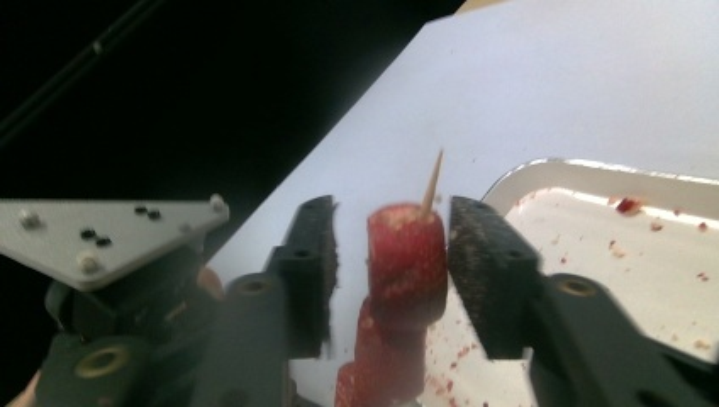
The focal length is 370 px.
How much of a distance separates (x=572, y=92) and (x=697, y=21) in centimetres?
7.7

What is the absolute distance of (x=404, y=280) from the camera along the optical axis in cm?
8.6

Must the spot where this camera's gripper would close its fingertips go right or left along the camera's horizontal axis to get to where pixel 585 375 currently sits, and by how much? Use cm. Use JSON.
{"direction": "right", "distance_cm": 2.3}

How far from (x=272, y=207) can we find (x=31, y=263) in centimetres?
36.0

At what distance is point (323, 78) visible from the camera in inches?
44.36

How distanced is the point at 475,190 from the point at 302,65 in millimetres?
963

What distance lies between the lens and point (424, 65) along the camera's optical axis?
45.7cm

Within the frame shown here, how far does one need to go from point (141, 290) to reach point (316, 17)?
1120 millimetres

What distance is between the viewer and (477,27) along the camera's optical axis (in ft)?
1.408

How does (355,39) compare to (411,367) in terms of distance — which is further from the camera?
(355,39)

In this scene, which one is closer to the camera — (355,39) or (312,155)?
(312,155)

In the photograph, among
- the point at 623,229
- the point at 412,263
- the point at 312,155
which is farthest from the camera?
the point at 312,155

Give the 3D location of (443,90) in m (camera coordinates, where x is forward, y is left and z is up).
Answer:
(0.385, -0.088, 0.117)

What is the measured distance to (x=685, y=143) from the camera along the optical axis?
7.35 inches

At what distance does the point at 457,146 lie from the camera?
307 mm

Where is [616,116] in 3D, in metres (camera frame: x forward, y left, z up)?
(0.224, -0.158, 0.053)

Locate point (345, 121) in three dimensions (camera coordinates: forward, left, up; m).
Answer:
(0.505, 0.019, 0.112)

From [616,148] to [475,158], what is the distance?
0.093 m

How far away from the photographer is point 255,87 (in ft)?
3.483

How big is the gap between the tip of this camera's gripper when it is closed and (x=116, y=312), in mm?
94

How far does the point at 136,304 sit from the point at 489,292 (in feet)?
0.380

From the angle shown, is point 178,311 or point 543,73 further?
point 543,73

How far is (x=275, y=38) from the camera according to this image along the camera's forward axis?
1.060 meters

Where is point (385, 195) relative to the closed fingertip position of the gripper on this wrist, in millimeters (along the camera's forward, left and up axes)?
(213, -15, 13)

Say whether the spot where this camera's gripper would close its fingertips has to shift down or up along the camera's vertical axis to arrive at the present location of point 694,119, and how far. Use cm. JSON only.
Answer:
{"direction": "up", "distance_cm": 5.0}

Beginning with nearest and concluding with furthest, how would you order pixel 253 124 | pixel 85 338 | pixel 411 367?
pixel 411 367, pixel 85 338, pixel 253 124

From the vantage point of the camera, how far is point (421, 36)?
1.741ft
